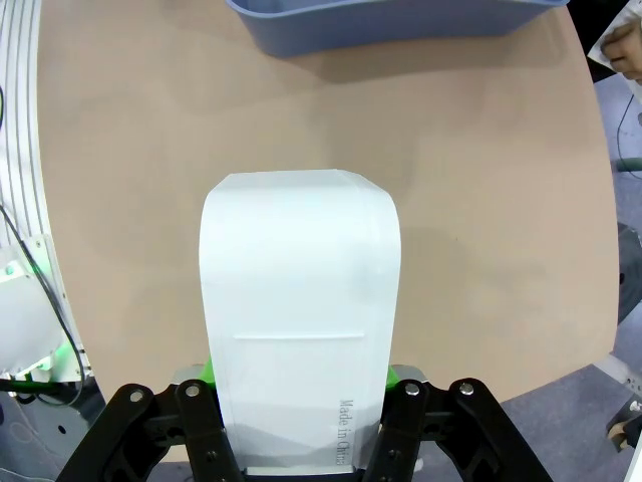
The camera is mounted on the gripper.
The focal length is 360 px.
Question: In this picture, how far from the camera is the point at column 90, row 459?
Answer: About 6.6 centimeters from the camera.

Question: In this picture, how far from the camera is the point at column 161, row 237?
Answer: About 30.3 centimeters from the camera.

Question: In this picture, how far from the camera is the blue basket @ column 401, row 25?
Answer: About 23.9 centimeters from the camera.

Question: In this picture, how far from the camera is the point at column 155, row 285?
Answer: About 30.8 centimeters from the camera.

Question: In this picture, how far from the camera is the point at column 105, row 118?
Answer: About 28.8 centimeters from the camera.

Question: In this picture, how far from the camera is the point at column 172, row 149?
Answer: About 29.3 centimeters from the camera.

